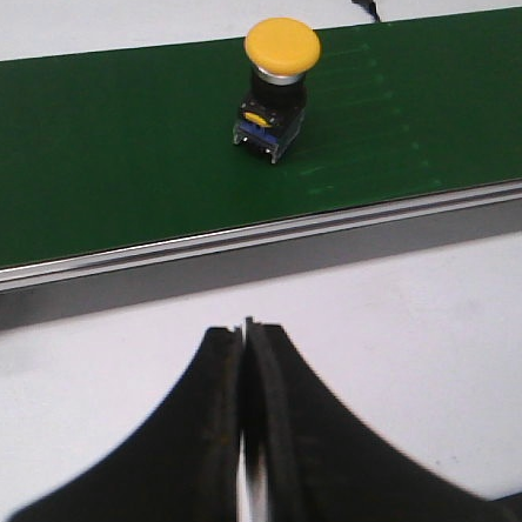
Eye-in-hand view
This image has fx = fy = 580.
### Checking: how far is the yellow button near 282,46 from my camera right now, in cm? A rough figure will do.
29 cm

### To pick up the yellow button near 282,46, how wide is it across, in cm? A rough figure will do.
4 cm

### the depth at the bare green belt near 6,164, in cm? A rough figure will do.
33 cm

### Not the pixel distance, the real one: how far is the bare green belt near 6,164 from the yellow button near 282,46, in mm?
168 mm

